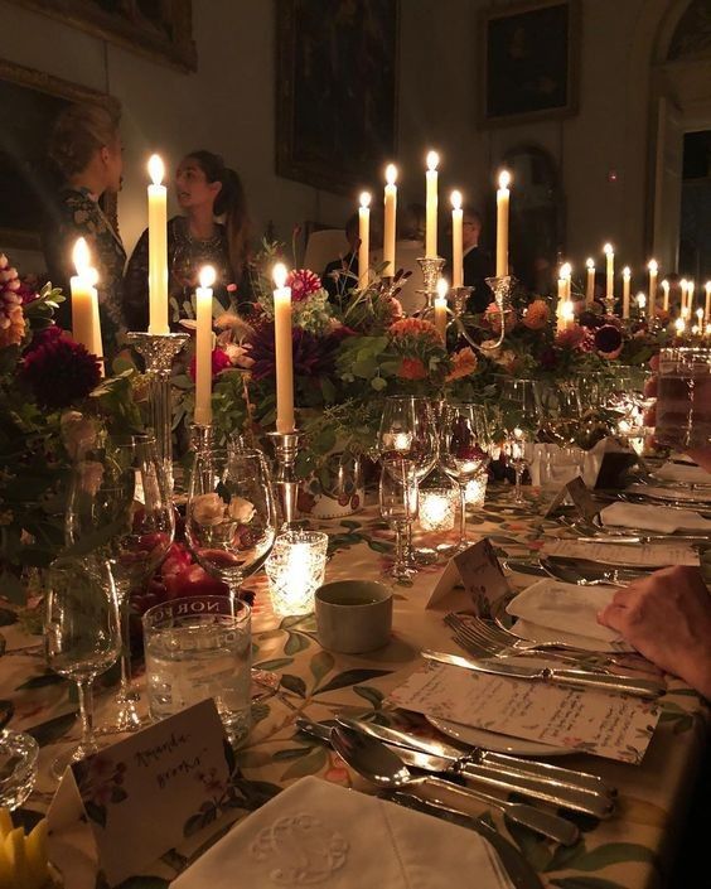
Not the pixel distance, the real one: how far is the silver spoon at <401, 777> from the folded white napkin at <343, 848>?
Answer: 0.077 m
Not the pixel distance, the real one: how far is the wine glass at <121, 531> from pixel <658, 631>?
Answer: 0.411 m
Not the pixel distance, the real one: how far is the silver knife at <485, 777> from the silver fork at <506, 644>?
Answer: 0.213 m
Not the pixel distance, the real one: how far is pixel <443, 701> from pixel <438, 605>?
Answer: 0.223 m
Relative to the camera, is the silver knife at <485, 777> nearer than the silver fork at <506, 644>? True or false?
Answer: true
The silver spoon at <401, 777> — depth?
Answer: 0.747 m
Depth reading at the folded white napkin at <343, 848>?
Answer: 0.681 m
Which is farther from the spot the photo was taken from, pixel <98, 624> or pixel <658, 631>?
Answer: pixel <658, 631>
